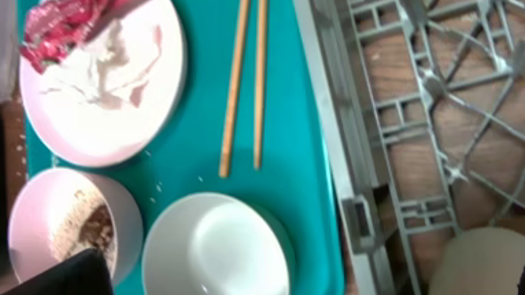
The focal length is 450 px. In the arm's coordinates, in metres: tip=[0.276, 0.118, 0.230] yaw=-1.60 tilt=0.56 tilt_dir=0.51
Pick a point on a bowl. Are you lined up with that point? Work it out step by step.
Bowl: pixel (217, 251)
Going straight down, the gripper lands at: (415, 177)
Gap right in the image ≈ -0.156 m
Gap up in the image ≈ -0.065 m
Image right, in the arm's axes = (cos(yaw), sin(yaw)) = (cos(-1.60), sin(-1.60)) = (-0.029, -1.000)
Image up, in the arm's axes = (-sin(yaw), cos(yaw)) = (1.000, -0.029)
Move = gap right * image right + gap up * image up = -0.156 * (-0.029, -1.000) + (-0.065) * (1.000, -0.029) = (-0.060, 0.158) m
New position = tip + move = (0.276, 0.118) + (-0.060, 0.158) = (0.216, 0.276) m
Distance to move = sqrt((-0.060)^2 + 0.158^2) = 0.169 m
Lined up (within 0.02 m)? 0.169 >= 0.02, so no
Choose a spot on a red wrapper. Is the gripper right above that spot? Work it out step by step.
Red wrapper: pixel (62, 19)
Going straight down, the gripper lands at: (415, 177)
Gap right in the image ≈ -0.303 m
Gap up in the image ≈ 0.129 m
Image right, in the arm's axes = (cos(yaw), sin(yaw)) = (cos(-1.60), sin(-1.60)) = (-0.029, -1.000)
Image up, in the arm's axes = (-sin(yaw), cos(yaw)) = (1.000, -0.029)
Move = gap right * image right + gap up * image up = -0.303 * (-0.029, -1.000) + 0.129 * (1.000, -0.029) = (0.138, 0.299) m
New position = tip + move = (0.276, 0.118) + (0.138, 0.299) = (0.414, 0.417) m
Distance to move = sqrt(0.138^2 + 0.299^2) = 0.329 m
Lined up (within 0.02 m)? 0.329 >= 0.02, so no
